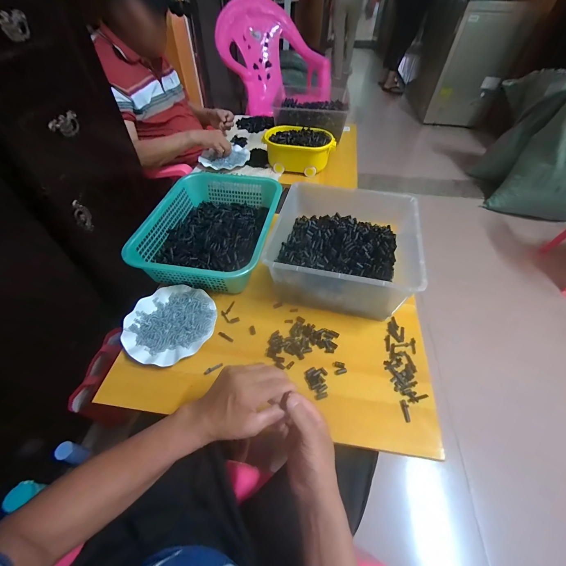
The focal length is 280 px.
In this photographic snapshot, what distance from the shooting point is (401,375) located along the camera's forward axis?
0.511 m

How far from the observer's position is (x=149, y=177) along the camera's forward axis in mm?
969

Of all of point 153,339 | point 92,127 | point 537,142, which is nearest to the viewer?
point 153,339

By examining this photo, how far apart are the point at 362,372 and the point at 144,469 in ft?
1.216

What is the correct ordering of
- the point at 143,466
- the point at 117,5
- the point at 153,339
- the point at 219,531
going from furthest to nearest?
the point at 117,5 → the point at 153,339 → the point at 219,531 → the point at 143,466

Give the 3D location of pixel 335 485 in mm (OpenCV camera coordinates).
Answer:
(64, 248, 337)

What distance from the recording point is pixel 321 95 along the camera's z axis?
1809 mm

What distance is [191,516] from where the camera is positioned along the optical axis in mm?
429

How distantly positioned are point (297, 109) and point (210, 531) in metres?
1.342

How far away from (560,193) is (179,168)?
1.895 meters

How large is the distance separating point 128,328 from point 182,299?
0.116 meters

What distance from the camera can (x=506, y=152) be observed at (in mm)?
1680

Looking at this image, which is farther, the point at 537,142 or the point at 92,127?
the point at 537,142

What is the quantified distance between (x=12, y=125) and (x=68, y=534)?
2.377ft

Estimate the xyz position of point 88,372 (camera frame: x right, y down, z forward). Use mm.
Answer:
(-565, 258, 798)

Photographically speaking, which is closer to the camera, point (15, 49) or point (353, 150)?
point (15, 49)

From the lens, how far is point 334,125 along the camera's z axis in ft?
3.669

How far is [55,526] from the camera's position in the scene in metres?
0.297

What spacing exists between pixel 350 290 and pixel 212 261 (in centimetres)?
31.3

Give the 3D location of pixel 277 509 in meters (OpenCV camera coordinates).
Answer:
(-0.009, 0.399, 0.484)

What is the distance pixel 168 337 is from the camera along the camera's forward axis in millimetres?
545

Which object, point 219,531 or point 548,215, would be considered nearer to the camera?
point 219,531

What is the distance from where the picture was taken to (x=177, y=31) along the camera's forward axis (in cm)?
135.6
